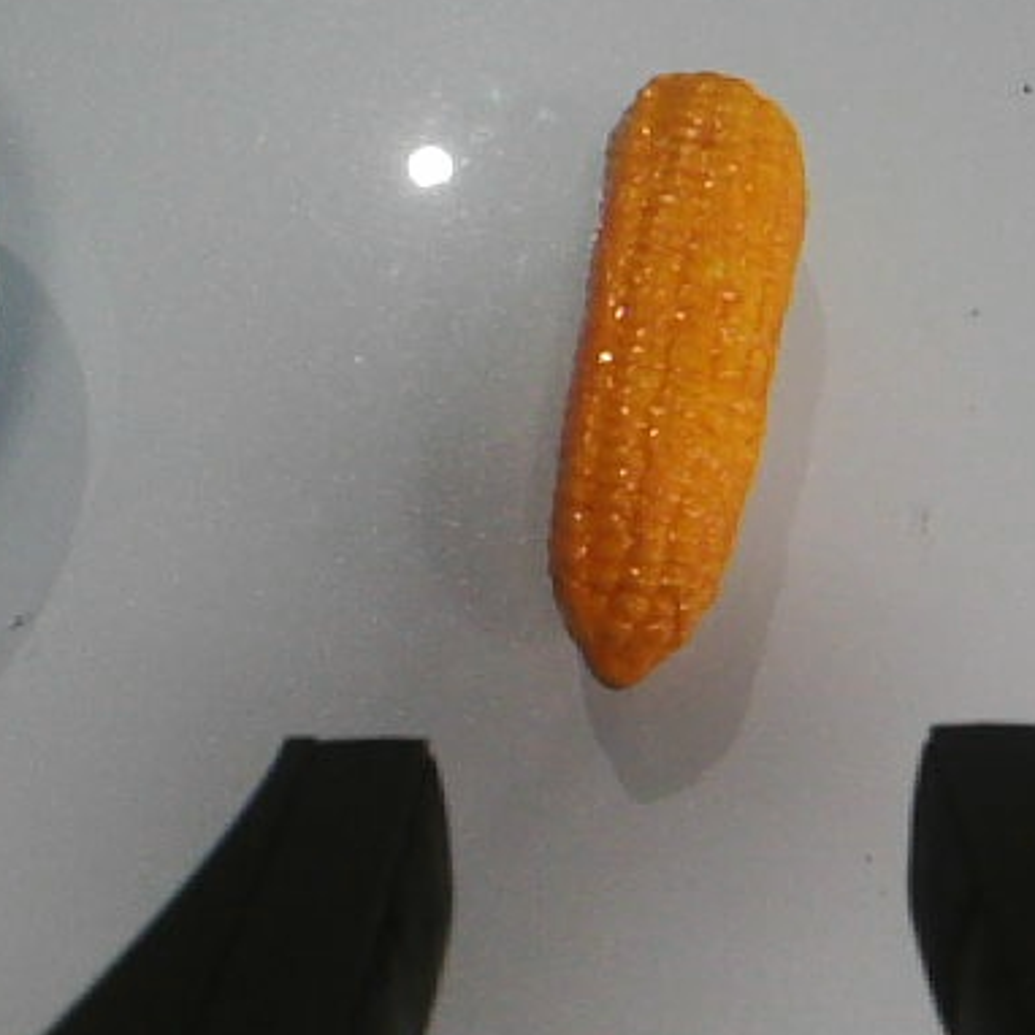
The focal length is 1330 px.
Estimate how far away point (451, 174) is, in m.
0.329
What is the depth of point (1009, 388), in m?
0.312
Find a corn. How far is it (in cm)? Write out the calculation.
Pixel: (697, 250)
Edge pixels: (626, 685), (724, 78)
Apparent size = √((724 − 626)² + (685 − 78)²) = 615 px
Physical size ≈ 13.2 cm
Distance = focal length × physical size / apparent size = 1330 × 13.2 / 615 = 28.5 cm
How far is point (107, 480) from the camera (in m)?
0.301
